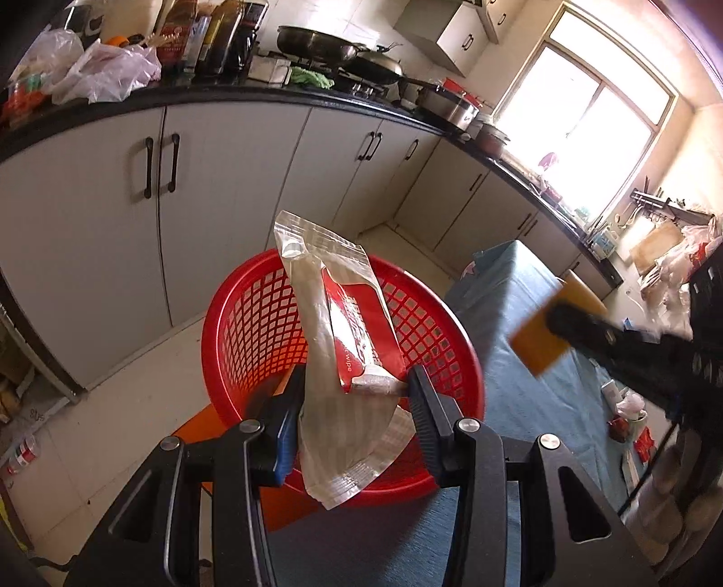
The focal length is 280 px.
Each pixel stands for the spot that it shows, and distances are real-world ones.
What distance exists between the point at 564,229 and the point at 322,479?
1738 millimetres

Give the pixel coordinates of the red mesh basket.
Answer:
[253,325]

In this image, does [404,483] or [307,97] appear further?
[307,97]

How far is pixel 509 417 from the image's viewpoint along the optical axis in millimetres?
198

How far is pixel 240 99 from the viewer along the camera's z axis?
411 millimetres

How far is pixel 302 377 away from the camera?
0.337ft

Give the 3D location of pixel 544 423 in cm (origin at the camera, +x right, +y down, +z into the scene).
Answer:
(18.4, 12.3, 21.2)

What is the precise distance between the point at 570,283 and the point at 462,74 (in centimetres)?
222.9

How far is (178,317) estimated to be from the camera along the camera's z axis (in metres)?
0.75

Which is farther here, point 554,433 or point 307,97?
point 307,97

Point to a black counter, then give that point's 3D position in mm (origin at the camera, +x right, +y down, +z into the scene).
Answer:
[225, 97], at (-258, -390, 381)

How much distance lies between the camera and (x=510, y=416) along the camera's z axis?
200mm

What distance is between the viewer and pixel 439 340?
245 millimetres

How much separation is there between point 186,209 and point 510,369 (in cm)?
67.1

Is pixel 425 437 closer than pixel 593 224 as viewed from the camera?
Yes

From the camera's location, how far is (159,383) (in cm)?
67.1

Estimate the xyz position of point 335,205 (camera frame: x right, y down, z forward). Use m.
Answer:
(-0.103, -0.394, 1.100)

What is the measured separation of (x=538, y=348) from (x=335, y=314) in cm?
10.9

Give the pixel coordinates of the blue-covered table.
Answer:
[519, 316]

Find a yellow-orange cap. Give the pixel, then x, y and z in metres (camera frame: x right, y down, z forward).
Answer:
(537, 347), at (0.096, 0.026, 0.126)

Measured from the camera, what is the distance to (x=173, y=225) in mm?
516
